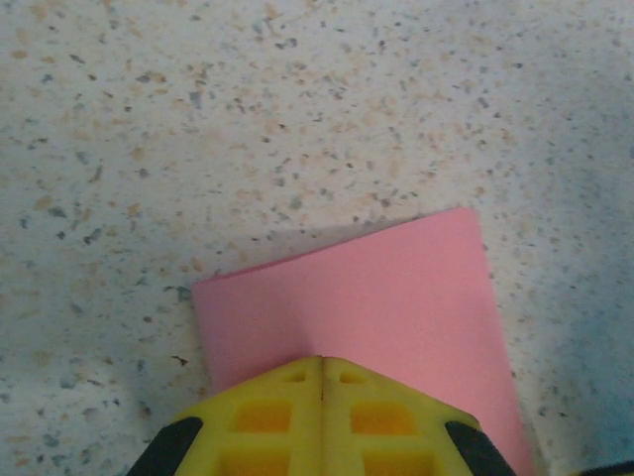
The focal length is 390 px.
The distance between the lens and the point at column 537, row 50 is 15.4 cm.
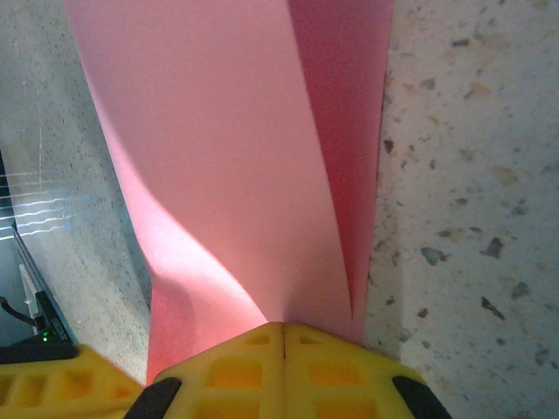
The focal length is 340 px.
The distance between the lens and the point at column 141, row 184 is 13.7 cm.
